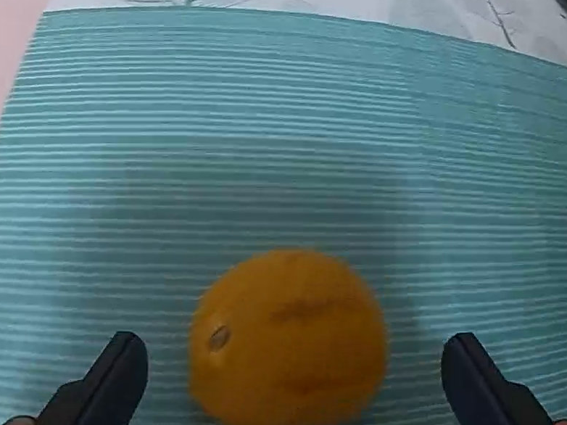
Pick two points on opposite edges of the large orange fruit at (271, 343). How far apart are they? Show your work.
Actual size ≈ 5.1 cm
Endpoints: (188, 343), (388, 343)
Size in the image = 388 − 188 = 200 px
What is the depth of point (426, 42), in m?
0.226
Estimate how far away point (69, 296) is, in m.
0.140
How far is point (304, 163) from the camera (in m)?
0.178
